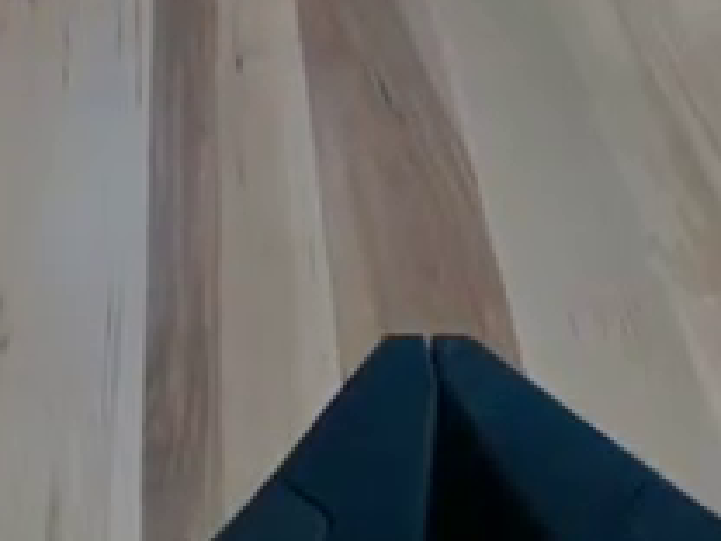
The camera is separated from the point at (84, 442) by 0.23 metres.
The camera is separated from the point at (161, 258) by 0.27 metres.
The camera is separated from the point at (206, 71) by 0.32 metres.
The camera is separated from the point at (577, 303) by 0.28 metres.
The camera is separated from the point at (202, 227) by 0.28 metres.
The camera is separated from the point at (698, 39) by 0.37 metres.
